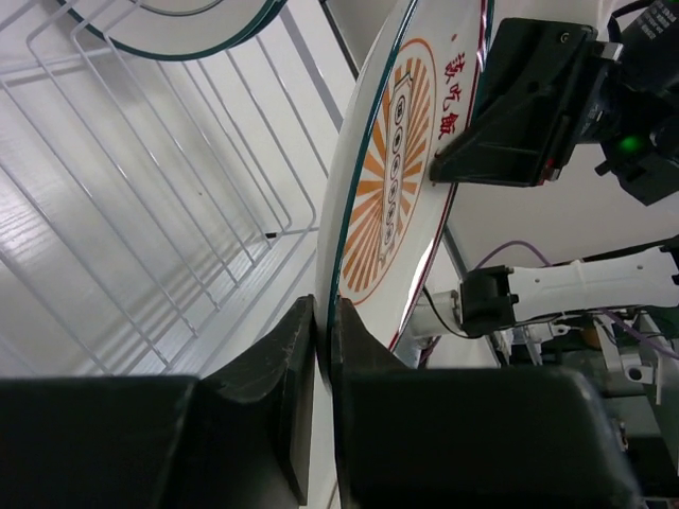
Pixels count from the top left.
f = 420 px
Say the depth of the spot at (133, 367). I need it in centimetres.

27.0

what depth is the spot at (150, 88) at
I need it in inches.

13.4

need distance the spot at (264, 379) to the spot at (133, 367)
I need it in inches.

9.2

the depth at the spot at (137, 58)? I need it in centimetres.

33.7

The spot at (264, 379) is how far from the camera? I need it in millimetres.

77

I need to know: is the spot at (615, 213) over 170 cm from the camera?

No.

